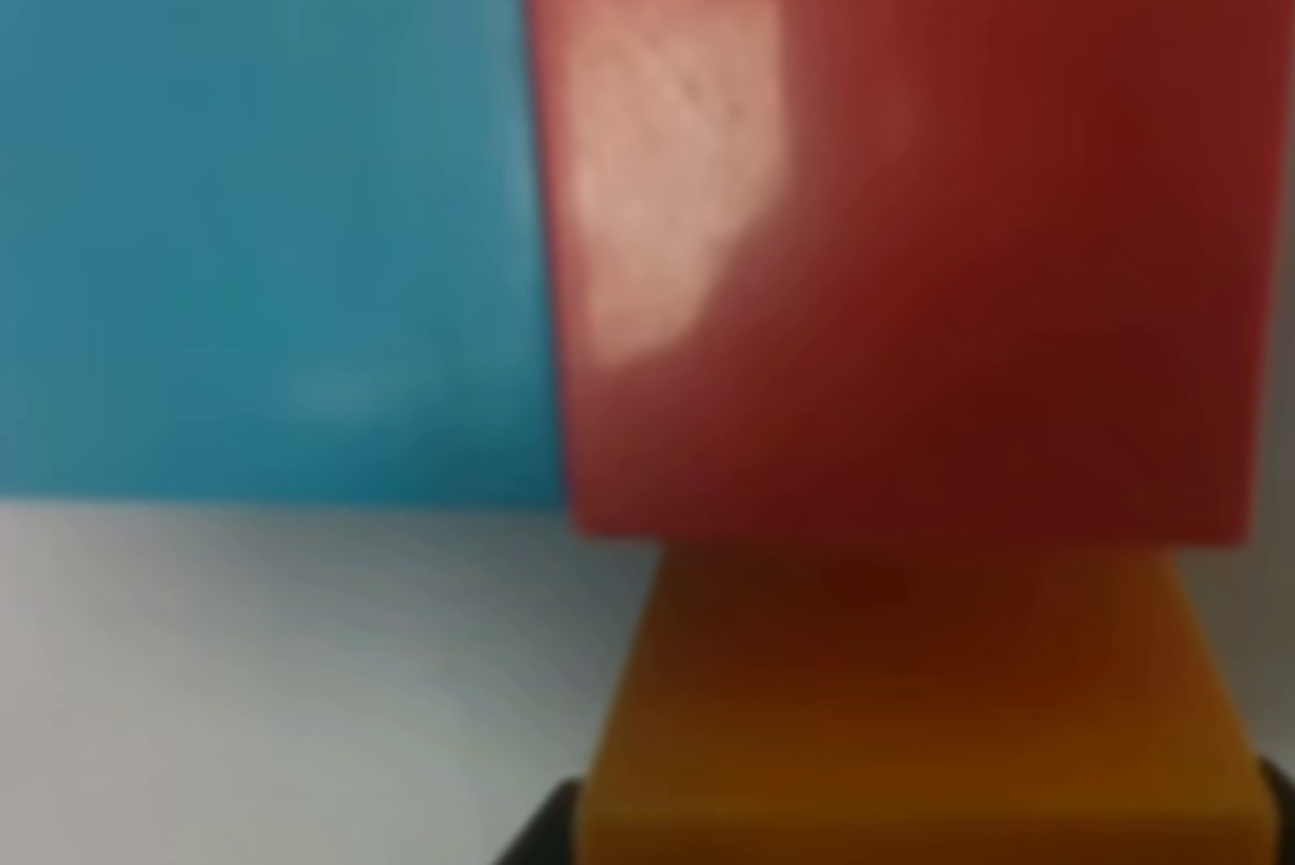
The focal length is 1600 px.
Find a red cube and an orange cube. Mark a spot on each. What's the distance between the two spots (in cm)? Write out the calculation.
Red cube: at (907, 180), depth ≈ 9.0 cm
Orange cube: at (920, 840), depth ≈ 10.4 cm
Difference in the image plane ≈ 4.1 cm
Depth difference = 10.4 − 9.0 = 1.4 cm
Total distance = √(difference in the image plane² + depth difference²) = √(4.1² + 1.4²) = 4.3 cm
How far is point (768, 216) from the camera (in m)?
0.091
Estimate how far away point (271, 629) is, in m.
0.158
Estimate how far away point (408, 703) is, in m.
0.159
